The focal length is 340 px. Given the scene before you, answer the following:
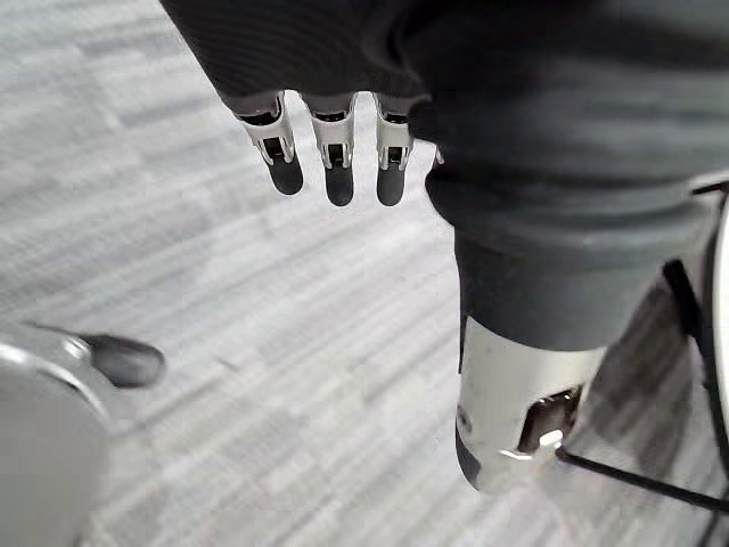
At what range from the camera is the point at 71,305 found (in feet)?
1.522

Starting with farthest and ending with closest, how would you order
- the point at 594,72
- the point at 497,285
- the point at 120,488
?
1. the point at 120,488
2. the point at 497,285
3. the point at 594,72

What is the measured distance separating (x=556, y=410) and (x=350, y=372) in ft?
1.823

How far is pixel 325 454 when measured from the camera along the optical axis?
0.580 m

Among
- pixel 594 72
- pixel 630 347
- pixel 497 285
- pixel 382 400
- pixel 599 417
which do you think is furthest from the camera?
pixel 630 347

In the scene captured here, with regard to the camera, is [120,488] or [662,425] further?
[662,425]

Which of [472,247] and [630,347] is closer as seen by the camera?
[472,247]

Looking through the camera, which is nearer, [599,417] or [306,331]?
[306,331]

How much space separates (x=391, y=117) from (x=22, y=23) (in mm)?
702

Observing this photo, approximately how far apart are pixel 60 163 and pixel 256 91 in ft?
1.947

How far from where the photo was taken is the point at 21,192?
18.40 inches

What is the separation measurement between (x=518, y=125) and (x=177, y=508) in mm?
638

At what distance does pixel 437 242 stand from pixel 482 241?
2.241ft

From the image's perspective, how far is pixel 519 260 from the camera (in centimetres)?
6.2

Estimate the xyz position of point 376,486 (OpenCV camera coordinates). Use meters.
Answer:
(0.004, 0.358, 0.612)

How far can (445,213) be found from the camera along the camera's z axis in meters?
0.066

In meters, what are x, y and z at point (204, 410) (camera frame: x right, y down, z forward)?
(-0.252, 0.188, 0.512)

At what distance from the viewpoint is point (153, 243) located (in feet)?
1.673

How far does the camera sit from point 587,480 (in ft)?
2.765

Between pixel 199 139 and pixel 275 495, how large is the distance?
581 millimetres

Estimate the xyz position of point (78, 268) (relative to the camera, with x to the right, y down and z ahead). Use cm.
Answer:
(-40.8, -2.1, 47.5)

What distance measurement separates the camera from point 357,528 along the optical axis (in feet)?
1.938

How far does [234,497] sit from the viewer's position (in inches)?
20.54
